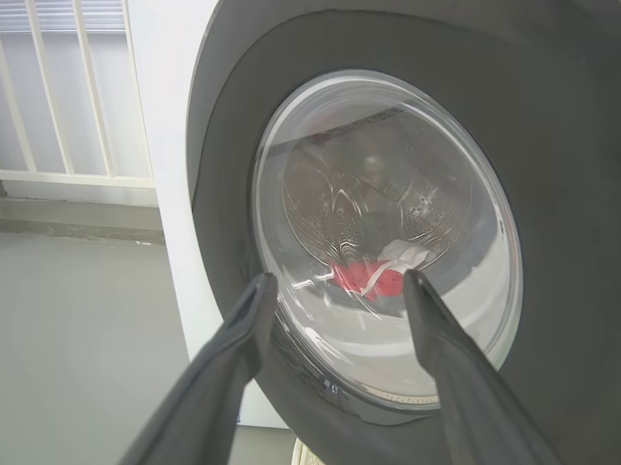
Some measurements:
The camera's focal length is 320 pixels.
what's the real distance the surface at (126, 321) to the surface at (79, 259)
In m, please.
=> About 0.453 metres.
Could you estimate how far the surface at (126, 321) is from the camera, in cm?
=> About 88.7 centimetres.
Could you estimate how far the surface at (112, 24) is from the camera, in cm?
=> About 93.5 centimetres.
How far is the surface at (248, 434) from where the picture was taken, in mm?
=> About 602 millimetres.
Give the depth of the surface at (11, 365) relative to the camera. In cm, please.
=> About 74.6 centimetres.
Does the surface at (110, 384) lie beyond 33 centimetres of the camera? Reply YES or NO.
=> YES.
